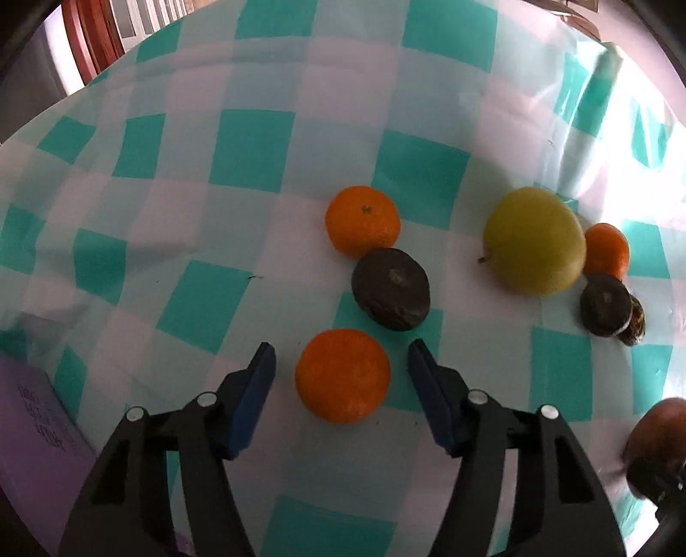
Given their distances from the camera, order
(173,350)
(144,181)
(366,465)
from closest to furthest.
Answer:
1. (366,465)
2. (173,350)
3. (144,181)

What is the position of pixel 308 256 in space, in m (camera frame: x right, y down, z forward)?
(-0.017, -0.013, 0.130)

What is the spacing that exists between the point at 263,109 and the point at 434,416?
0.518 feet

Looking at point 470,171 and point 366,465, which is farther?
point 470,171

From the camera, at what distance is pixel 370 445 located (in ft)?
0.280

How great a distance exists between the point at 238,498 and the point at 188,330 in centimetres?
8.2

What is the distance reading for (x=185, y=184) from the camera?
132 millimetres

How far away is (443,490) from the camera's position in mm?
71

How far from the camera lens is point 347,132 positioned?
11.8 centimetres

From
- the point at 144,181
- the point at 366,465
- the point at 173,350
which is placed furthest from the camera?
the point at 144,181

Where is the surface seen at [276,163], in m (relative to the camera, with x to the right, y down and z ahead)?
(-0.035, -0.064, 0.128)

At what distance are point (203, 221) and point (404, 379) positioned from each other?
13.2cm

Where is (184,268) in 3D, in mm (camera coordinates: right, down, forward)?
(-89, -9, 131)

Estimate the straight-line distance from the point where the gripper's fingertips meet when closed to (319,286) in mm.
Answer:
36

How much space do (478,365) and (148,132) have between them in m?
0.227

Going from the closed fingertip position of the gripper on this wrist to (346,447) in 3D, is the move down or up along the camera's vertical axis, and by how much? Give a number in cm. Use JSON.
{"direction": "down", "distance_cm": 2.7}

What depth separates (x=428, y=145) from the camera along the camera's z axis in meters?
0.117

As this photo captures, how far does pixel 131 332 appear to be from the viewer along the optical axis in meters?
0.113

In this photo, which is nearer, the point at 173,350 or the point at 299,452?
the point at 299,452

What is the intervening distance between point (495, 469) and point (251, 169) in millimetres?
161

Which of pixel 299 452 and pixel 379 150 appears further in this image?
pixel 379 150

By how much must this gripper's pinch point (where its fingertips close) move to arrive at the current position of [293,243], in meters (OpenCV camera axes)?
(-0.024, -0.055, 0.002)

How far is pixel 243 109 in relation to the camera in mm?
113

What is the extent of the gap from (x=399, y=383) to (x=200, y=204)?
0.458 ft

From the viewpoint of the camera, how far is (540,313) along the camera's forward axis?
0.343 ft

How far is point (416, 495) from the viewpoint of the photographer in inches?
2.83

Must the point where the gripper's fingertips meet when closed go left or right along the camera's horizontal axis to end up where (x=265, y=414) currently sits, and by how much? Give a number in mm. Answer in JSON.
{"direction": "left", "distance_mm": 30}
